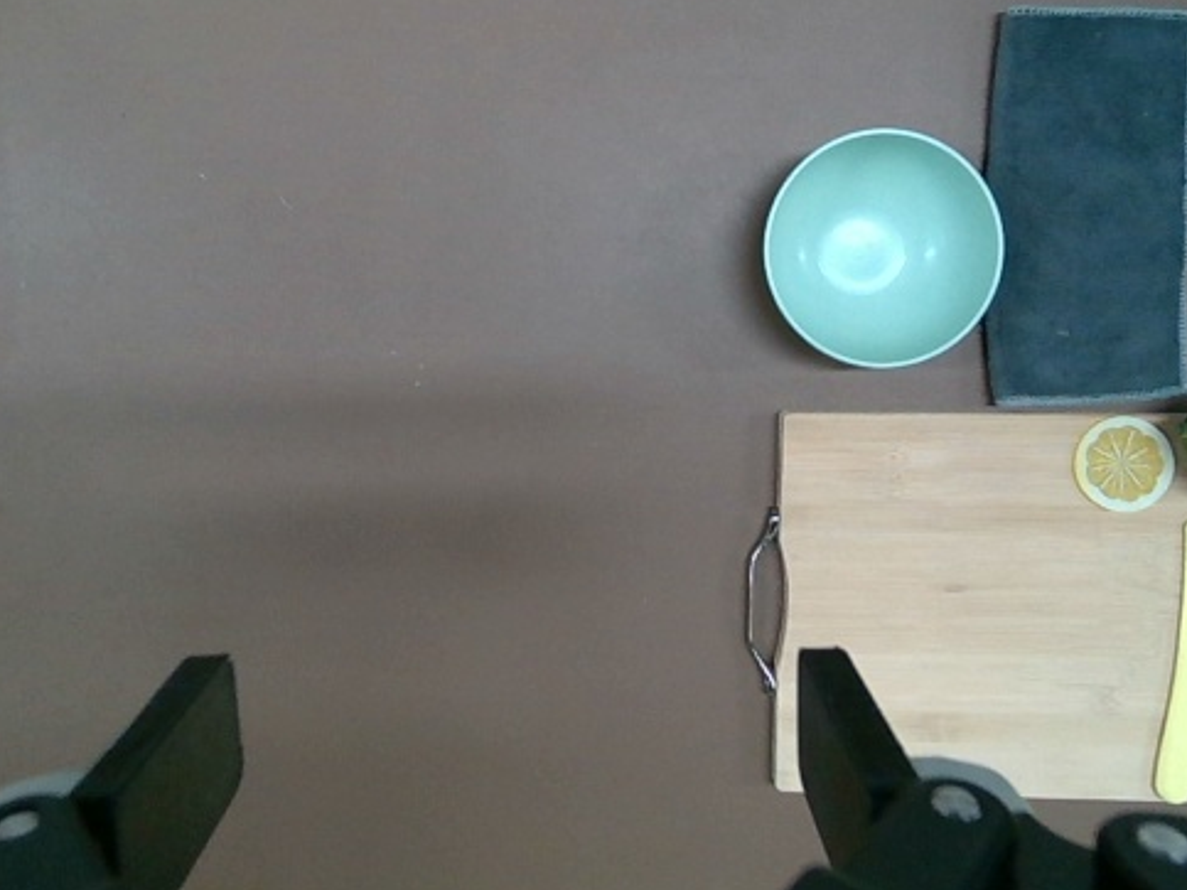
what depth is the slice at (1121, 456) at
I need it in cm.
56.9 cm
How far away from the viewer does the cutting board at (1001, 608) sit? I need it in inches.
22.7 in
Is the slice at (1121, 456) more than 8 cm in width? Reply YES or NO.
NO
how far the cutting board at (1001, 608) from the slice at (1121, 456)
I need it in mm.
117 mm
